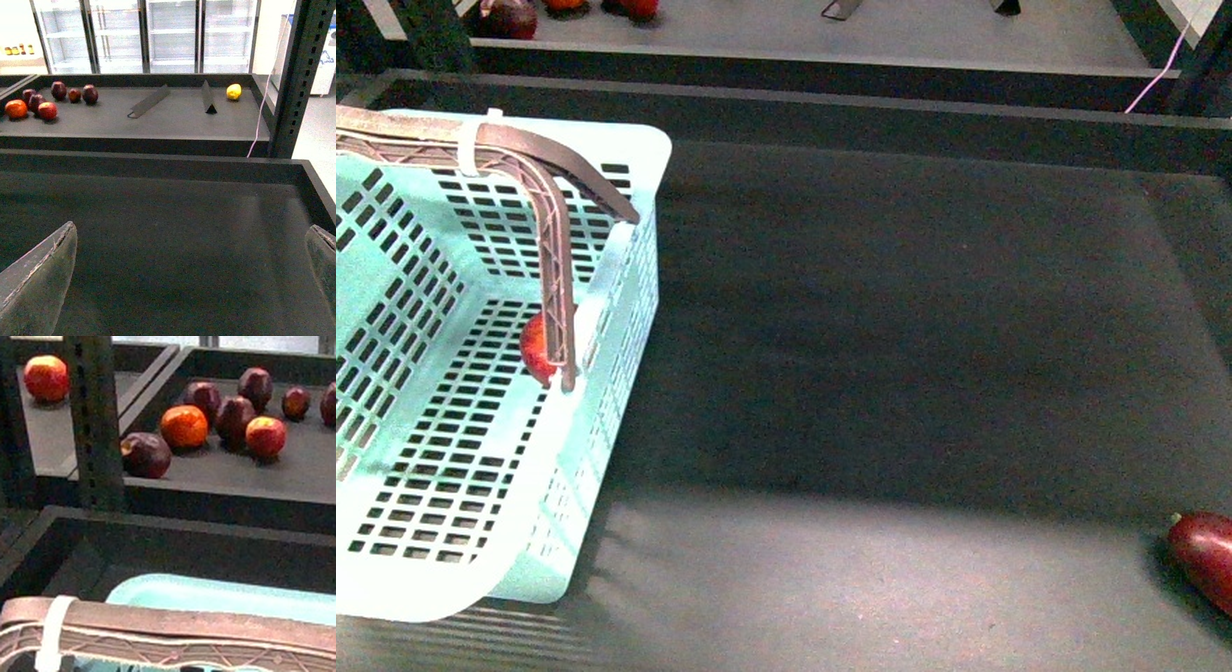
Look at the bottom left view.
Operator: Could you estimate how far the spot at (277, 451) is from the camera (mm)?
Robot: around 1198 millimetres
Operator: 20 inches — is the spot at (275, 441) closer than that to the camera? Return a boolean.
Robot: false
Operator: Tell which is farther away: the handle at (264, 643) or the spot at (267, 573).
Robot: the spot at (267, 573)
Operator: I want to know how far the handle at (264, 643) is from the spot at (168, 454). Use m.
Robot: around 0.864 metres
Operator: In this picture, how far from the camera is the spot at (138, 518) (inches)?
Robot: around 34.2 inches
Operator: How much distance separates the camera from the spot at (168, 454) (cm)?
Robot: around 112.2 centimetres
